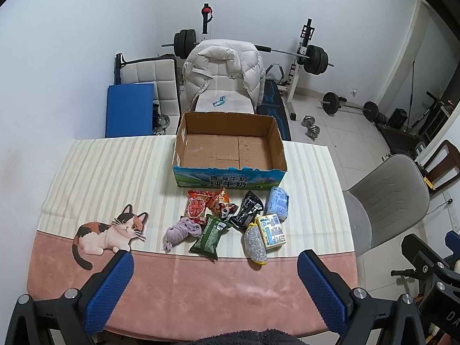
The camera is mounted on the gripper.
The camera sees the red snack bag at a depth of 21.8 inches.
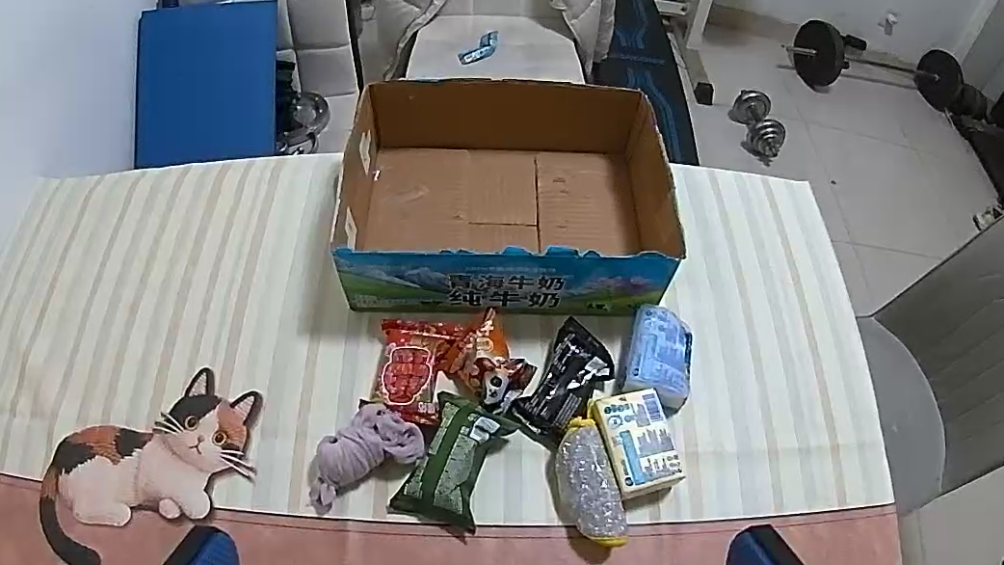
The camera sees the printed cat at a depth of 20.3 inches.
